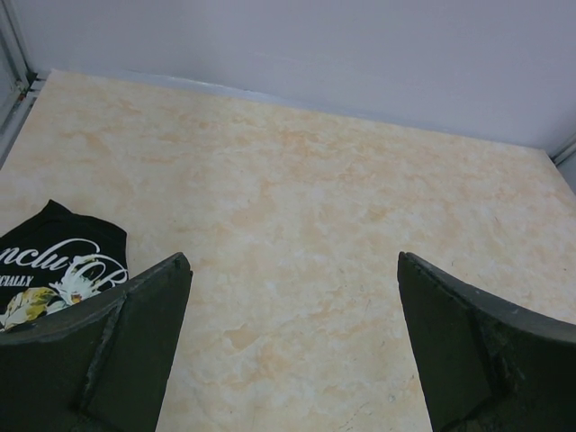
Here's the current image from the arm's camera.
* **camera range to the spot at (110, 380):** 9 cm
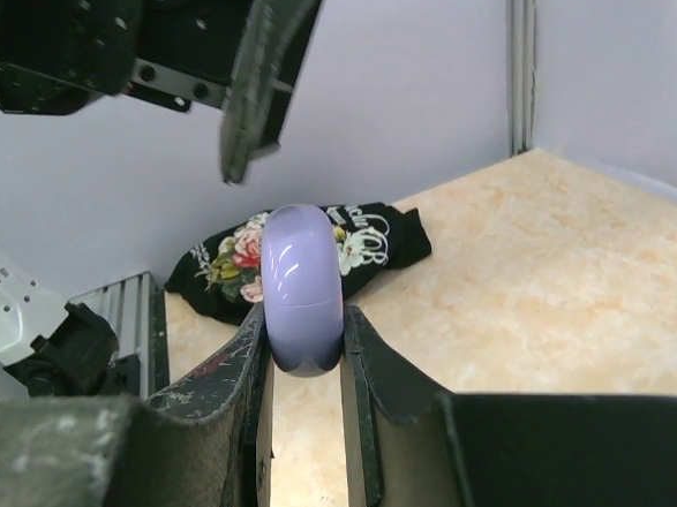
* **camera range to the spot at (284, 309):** 11 cm
